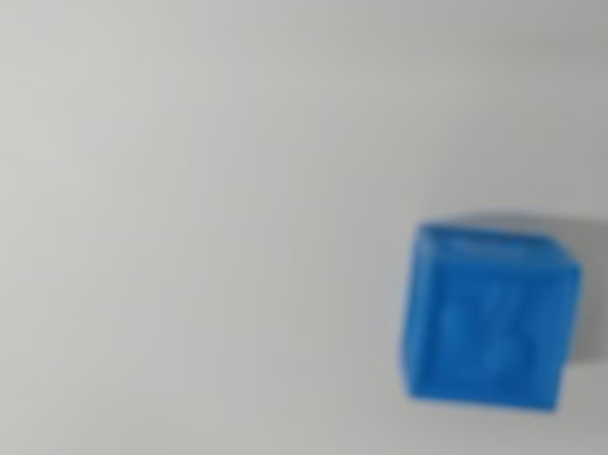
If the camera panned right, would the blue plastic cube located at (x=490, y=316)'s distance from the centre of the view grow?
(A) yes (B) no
(B)
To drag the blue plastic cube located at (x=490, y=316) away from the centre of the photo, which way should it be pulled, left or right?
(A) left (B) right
(B)
